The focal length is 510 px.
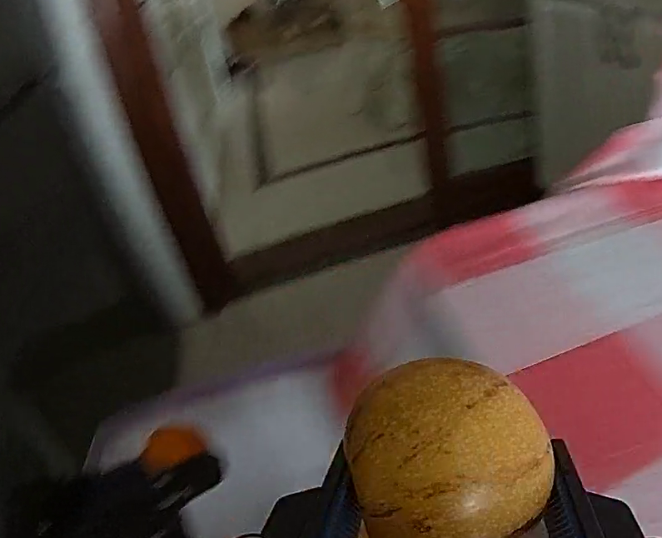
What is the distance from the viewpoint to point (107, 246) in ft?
4.275

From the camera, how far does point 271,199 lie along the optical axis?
1.995 meters

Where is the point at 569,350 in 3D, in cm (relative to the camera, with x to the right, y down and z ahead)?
(8.9, 3.0, 17.4)

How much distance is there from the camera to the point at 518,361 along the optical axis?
0.177 meters

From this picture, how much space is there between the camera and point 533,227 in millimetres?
241

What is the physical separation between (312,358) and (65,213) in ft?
3.464

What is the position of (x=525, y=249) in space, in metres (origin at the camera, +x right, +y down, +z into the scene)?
(0.091, -0.010, 0.229)

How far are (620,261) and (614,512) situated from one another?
0.529ft

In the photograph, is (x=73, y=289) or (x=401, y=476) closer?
(x=401, y=476)

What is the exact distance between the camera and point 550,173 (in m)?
1.358

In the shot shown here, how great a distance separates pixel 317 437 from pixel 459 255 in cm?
24.7

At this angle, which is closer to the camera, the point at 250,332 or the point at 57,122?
the point at 57,122

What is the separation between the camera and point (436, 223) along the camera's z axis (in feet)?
5.147

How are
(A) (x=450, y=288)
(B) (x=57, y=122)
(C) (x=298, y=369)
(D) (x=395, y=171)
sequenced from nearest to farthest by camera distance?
(A) (x=450, y=288), (C) (x=298, y=369), (B) (x=57, y=122), (D) (x=395, y=171)

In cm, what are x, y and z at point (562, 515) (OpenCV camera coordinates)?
(4.2, 4.7, 8.1)

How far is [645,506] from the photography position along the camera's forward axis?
4.61 inches

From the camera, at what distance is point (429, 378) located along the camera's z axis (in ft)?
0.331

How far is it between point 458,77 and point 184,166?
0.809 metres

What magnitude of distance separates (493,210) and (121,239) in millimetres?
1108

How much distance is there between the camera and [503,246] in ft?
0.770

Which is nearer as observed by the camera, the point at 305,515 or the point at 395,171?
the point at 305,515

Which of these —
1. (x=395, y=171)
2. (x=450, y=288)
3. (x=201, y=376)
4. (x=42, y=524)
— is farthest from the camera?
(x=395, y=171)

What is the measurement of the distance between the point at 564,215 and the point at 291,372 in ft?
0.770
